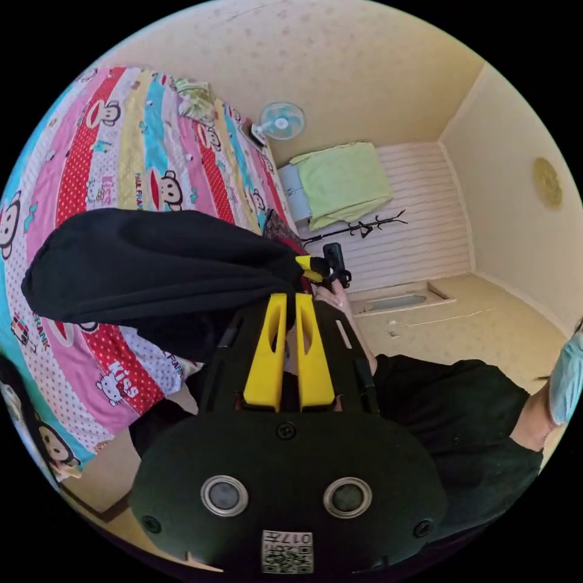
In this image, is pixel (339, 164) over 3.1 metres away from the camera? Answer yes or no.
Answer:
No.
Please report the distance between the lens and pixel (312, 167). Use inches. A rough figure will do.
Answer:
Approximately 61 inches.
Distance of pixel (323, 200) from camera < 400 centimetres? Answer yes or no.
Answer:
Yes.
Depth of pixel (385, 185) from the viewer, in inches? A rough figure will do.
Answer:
Approximately 57 inches.
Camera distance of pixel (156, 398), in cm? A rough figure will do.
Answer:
Approximately 27 centimetres.
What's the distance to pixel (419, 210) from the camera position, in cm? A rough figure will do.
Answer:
Approximately 157 centimetres.
